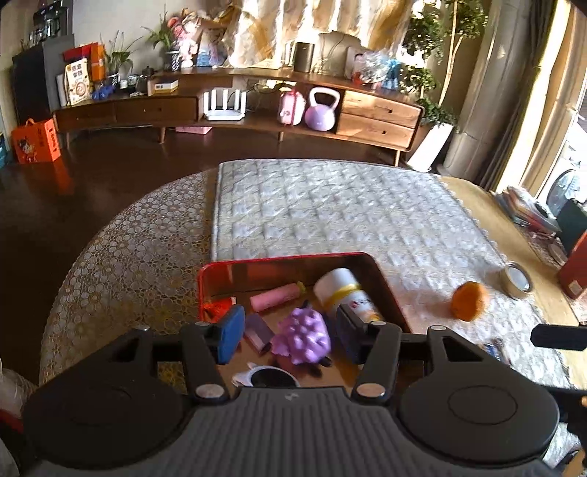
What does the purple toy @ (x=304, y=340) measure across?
2.0 in
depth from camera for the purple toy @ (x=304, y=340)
8.6 in
